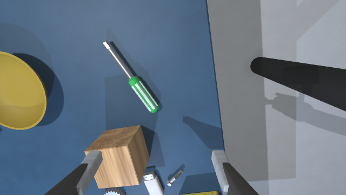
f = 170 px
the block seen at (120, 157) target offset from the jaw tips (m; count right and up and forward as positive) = [-0.053, -0.062, 0.071]
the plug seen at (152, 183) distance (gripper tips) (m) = 0.186
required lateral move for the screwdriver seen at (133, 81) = left
